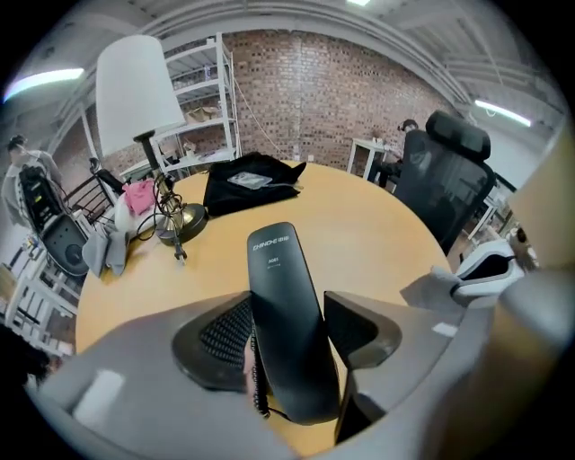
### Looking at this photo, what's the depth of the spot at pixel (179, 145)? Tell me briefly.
It's 162.4 cm away.

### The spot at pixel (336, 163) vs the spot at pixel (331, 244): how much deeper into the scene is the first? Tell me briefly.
195.2 cm more distance.

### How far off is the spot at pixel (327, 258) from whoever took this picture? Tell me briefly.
Maybe 22.6 cm.

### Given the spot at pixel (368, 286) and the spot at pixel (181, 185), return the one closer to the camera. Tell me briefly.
I'd say the spot at pixel (368, 286).

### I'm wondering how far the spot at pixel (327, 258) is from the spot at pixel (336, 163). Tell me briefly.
I get 244.9 cm.

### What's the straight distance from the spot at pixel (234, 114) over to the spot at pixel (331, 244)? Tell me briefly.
I get 220.2 cm.

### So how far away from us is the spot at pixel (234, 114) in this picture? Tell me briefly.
About 151.0 cm from the camera.

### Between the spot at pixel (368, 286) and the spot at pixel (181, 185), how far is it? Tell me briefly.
Looks like 71.6 cm.

